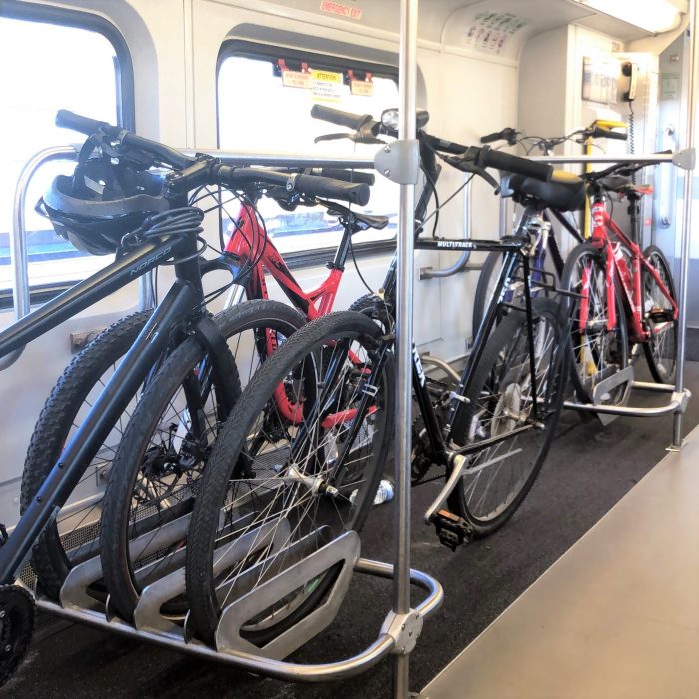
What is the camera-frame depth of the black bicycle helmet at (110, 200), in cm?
174.6
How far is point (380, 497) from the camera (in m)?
2.737
